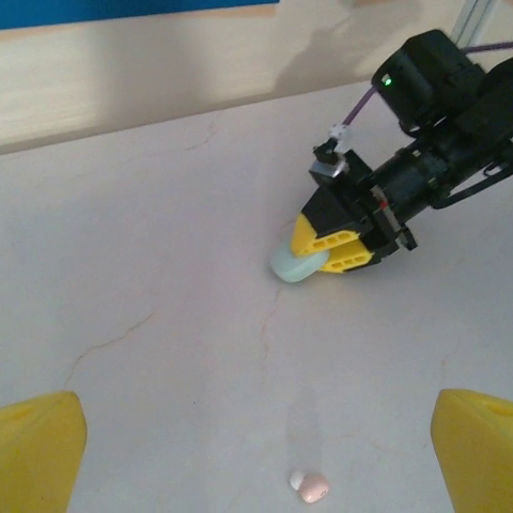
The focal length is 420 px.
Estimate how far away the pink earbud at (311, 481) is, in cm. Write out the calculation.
Actual span ≈ 2.1 cm
Endpoints: (298, 493), (320, 473)
Span in the image = √((320 - 298)² + (493 - 473)²) = 30 px
Distance = focal length × actual span / span in the image = 420 × 2.1 / 30 = 29.4 cm
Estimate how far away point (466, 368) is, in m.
0.382
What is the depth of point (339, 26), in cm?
62.2
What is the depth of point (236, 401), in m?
0.341
